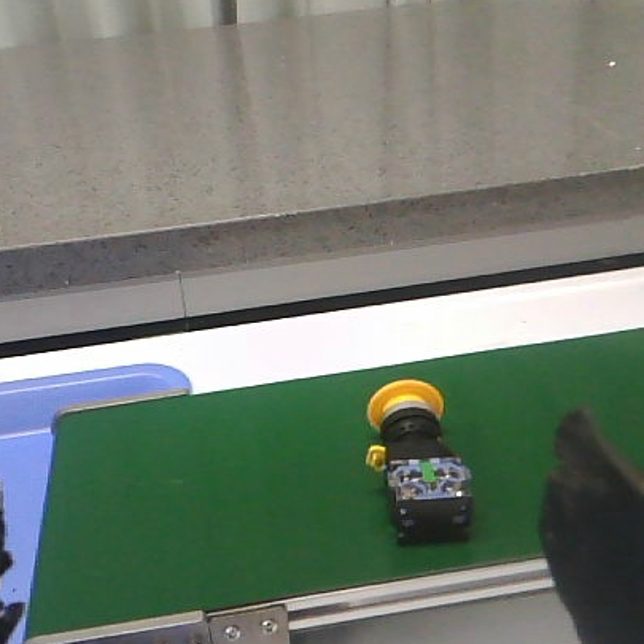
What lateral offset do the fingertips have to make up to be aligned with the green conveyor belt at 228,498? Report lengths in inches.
Left by 0.7 inches
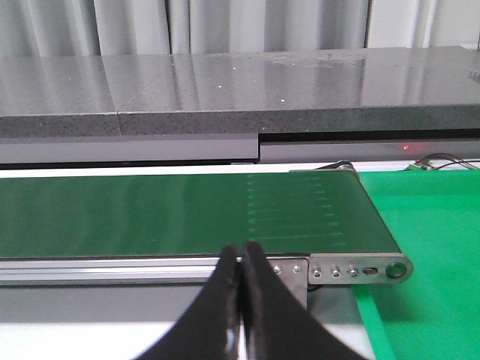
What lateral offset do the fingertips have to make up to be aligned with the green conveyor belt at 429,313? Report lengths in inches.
Right by 6.3 inches
